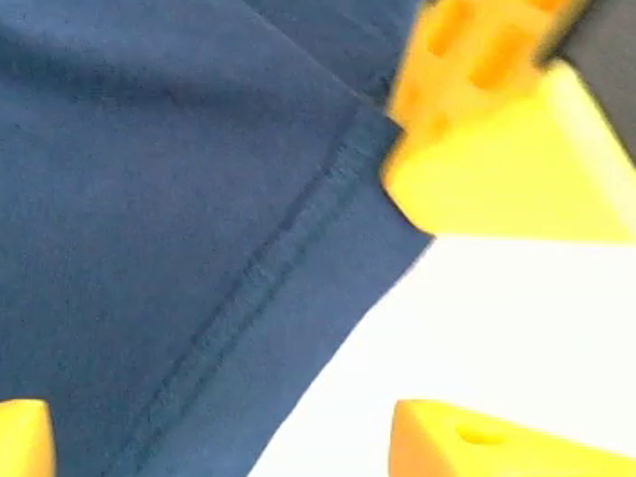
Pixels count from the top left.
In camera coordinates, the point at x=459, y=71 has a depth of 0.117m.
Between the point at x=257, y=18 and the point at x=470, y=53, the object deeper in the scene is the point at x=257, y=18.
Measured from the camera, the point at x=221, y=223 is 0.182m away.
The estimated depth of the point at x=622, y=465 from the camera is 0.079m.
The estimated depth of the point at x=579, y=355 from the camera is 0.247m.
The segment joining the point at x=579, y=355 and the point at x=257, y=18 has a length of 0.149m.
